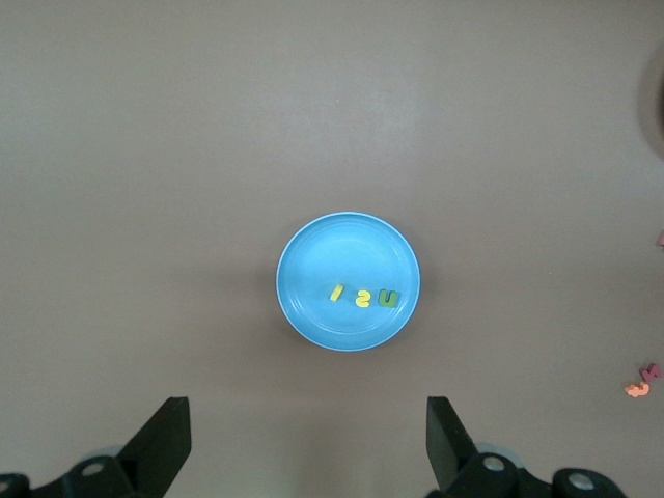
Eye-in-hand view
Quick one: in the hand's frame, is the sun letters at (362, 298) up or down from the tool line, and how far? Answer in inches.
down: 1.4
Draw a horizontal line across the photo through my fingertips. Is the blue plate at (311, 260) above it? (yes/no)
Yes.
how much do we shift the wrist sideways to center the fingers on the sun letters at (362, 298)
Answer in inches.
right: 1.9
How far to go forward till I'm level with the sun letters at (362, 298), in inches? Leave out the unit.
15.9
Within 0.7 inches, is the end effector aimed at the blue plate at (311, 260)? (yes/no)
No.
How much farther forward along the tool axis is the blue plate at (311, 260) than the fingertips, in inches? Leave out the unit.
16.0
